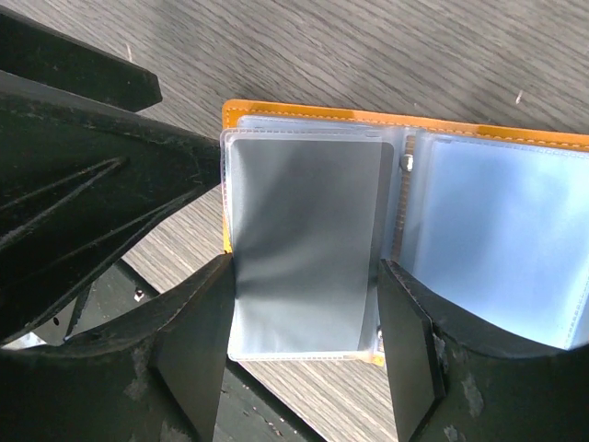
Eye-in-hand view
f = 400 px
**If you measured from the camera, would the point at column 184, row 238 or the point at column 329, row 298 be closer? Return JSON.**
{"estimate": "point at column 329, row 298"}

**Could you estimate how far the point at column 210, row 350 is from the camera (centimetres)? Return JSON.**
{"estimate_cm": 11.2}

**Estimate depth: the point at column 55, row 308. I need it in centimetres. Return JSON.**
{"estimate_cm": 10.4}

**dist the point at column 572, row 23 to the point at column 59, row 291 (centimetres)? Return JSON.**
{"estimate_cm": 16.3}

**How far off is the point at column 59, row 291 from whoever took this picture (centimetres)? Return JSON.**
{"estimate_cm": 10.6}

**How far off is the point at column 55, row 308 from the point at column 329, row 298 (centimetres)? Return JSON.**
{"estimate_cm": 8.7}

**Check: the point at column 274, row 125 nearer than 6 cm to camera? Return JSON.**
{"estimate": false}

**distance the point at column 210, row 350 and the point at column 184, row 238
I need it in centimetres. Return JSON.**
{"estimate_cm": 10.5}

